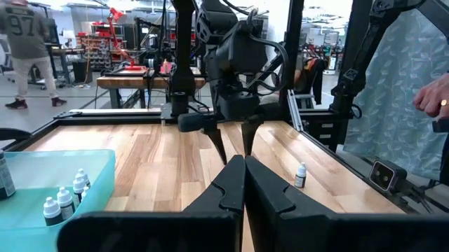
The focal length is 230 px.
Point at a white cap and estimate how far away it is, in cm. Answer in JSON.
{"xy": [52, 209], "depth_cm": 31.2}
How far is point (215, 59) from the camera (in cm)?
36.3
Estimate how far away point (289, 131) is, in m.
0.712
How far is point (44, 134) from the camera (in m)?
0.626
